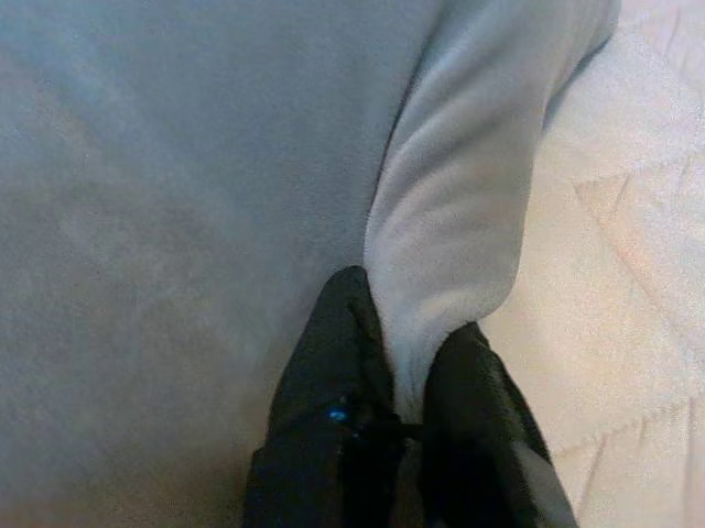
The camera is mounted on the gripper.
<question>distance camera the spot at 644,354
A rough figure will do.</question>
<answer>Approximately 15 centimeters.</answer>
<question>How far away does the spot at 289,158 sit from the point where this was shot? A rough figure will do.</question>
<answer>Approximately 10 centimeters.</answer>
<question>Estimate how far the spot at 476,41 lies from the spot at 289,158 in the physical scene. A rough figure will do.</question>
<answer>Approximately 5 centimeters.</answer>
<question>Guess how far the spot at 581,428 is from the lens. A rough figure will do.</question>
<answer>Approximately 14 centimeters.</answer>
